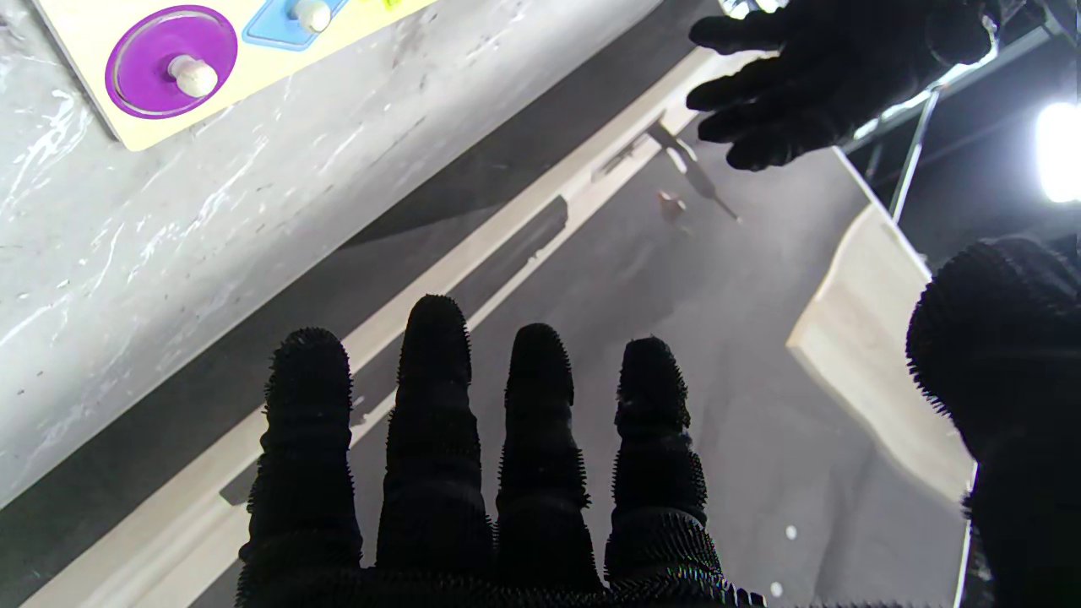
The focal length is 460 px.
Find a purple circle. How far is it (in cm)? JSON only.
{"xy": [171, 62], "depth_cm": 16.3}
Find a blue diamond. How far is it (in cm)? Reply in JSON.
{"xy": [287, 24], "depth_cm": 19.2}
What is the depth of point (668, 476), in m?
0.103
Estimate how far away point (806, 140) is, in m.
0.242
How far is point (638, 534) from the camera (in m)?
0.093
